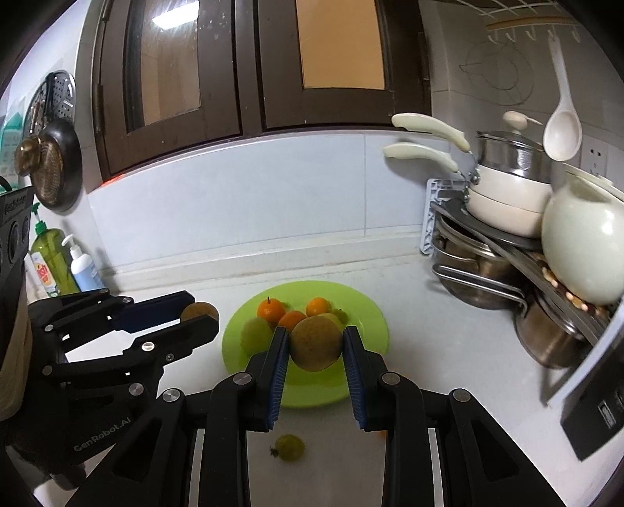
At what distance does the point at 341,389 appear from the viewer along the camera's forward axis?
0.231 m

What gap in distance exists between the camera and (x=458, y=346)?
0.276 m

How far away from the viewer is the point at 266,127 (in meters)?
0.394

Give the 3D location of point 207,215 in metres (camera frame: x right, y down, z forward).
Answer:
(-0.199, -0.096, 0.402)

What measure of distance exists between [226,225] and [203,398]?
390 millimetres

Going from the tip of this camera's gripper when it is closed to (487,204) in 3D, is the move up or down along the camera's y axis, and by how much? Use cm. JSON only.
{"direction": "up", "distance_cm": 12.9}

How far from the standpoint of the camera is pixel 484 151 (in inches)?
10.60

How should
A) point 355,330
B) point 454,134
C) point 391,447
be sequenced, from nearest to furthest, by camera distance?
point 391,447 < point 355,330 < point 454,134

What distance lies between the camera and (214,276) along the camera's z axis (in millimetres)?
453

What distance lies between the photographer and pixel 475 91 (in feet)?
0.934

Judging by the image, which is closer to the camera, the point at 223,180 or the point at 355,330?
the point at 355,330

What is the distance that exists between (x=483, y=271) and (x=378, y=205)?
22.9 centimetres

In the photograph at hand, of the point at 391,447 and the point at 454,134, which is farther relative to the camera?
the point at 454,134

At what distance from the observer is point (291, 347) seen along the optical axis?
0.113 m

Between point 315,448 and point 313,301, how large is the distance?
0.644ft

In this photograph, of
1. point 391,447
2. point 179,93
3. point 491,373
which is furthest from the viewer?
point 179,93

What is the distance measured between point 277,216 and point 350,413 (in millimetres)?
338

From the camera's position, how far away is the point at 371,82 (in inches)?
14.85

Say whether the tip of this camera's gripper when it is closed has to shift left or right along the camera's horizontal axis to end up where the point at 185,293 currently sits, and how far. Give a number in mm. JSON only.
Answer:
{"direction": "left", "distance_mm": 90}

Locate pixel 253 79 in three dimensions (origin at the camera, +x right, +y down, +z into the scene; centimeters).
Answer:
(-11.7, -35.1, 33.5)

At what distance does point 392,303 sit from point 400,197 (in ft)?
0.684

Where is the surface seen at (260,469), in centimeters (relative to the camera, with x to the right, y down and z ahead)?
(-5.4, 19.6, 16.8)

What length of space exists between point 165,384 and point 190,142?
42.8 cm

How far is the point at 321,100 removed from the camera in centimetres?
37.5

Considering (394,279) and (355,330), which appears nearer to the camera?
(355,330)

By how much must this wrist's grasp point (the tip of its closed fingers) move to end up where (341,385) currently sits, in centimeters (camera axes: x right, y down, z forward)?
(2.7, 9.1, 10.9)

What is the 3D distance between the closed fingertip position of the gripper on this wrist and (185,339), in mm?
73
